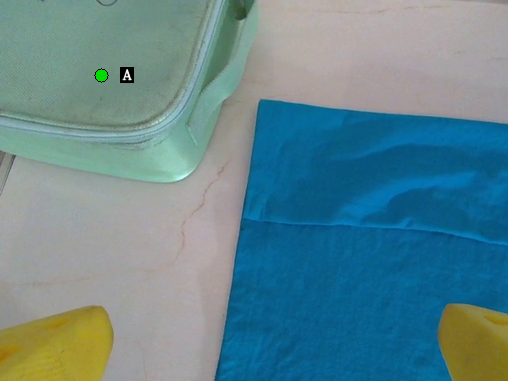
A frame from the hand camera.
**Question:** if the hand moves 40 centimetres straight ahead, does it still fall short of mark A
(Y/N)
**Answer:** N

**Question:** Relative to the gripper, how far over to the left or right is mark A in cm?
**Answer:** 12.1 centimetres to the left

